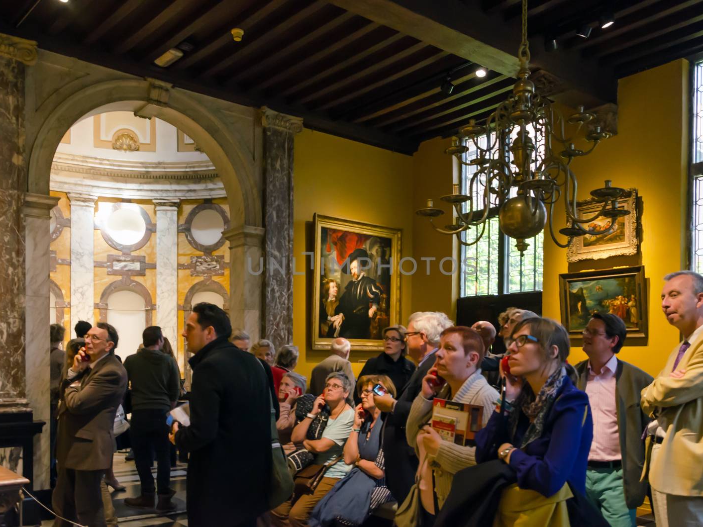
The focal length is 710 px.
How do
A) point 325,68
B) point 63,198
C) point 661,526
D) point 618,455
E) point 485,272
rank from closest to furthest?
1. point 661,526
2. point 618,455
3. point 325,68
4. point 485,272
5. point 63,198

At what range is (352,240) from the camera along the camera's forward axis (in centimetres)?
1077

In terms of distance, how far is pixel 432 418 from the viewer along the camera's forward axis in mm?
3152

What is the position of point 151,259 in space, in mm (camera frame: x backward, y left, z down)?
(-13920, 3916, -83)

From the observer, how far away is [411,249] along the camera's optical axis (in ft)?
38.1

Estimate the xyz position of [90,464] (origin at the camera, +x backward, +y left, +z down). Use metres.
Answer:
(-4.95, 1.82, 1.40)

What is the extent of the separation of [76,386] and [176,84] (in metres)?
5.04

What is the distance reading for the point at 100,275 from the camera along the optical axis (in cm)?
1369

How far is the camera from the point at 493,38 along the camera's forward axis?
738 centimetres

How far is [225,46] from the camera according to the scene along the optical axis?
8.50m

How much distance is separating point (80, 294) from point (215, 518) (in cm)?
1066

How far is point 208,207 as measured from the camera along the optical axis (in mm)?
13811

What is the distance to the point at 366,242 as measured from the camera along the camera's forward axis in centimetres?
1096

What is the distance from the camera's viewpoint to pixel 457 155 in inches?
244

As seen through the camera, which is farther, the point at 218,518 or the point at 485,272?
the point at 485,272

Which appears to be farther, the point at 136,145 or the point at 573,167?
the point at 136,145

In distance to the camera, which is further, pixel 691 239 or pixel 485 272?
pixel 485 272

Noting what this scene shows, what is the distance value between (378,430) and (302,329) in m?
5.02

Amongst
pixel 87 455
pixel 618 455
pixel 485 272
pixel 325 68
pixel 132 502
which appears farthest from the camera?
pixel 485 272

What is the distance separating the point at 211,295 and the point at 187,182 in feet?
7.36

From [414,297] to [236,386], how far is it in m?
7.93

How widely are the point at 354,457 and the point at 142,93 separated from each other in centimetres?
567

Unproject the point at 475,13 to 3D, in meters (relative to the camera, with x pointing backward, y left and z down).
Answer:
(-7.23, -1.27, -2.56)
